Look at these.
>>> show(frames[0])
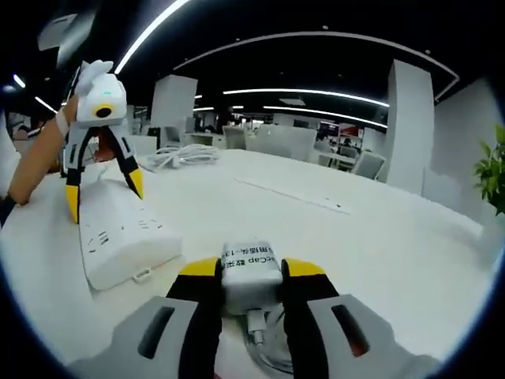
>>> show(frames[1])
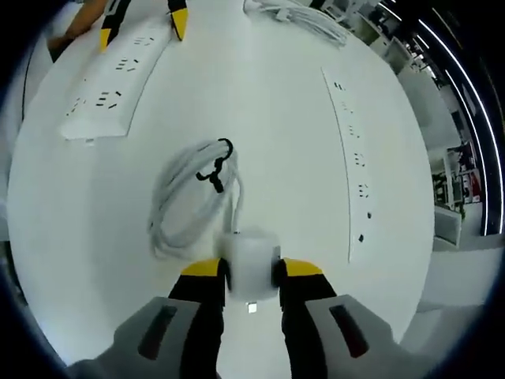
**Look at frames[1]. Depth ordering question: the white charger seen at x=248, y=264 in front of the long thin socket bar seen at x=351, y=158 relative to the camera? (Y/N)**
Y

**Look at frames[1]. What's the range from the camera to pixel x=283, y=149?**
15.6 centimetres

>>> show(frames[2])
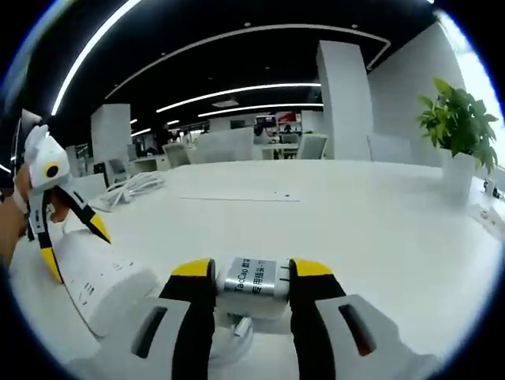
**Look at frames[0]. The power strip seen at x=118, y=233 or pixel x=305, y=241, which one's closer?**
the power strip seen at x=118, y=233

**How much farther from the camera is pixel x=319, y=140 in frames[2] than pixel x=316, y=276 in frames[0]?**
142.0 centimetres

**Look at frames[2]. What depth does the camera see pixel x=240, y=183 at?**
47.3 centimetres

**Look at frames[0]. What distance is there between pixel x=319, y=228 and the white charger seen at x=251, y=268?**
15.6 centimetres

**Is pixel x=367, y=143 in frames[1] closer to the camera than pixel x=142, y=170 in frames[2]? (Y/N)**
Y

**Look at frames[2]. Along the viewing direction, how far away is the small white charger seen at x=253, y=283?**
8.7 centimetres

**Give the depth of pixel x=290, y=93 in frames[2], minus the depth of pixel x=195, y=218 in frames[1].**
398.2 centimetres

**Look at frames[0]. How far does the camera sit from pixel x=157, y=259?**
11.2 centimetres

